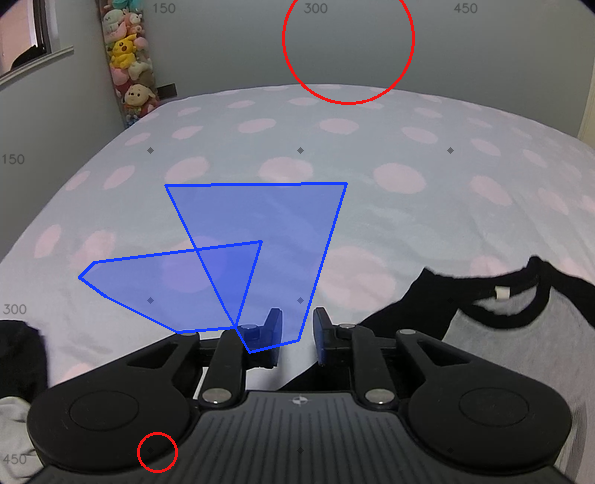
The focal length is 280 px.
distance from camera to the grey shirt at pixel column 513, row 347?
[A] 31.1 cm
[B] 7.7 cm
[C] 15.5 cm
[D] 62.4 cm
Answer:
[C]
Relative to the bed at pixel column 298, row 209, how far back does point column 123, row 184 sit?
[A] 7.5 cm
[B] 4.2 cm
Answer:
[A]
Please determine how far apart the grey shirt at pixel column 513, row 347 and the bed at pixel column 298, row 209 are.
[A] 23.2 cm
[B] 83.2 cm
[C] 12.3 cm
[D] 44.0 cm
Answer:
[A]
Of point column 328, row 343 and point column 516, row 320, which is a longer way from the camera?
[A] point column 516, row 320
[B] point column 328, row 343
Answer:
[A]
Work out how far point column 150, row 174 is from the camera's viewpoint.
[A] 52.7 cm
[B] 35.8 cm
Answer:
[B]
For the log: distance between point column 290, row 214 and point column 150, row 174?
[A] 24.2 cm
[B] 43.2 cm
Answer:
[A]
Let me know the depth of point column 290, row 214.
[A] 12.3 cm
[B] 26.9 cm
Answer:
[B]
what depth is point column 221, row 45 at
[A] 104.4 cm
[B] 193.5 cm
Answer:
[A]
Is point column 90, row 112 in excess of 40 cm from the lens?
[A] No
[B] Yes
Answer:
[B]
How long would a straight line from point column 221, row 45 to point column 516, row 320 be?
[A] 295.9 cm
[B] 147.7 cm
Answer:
[B]
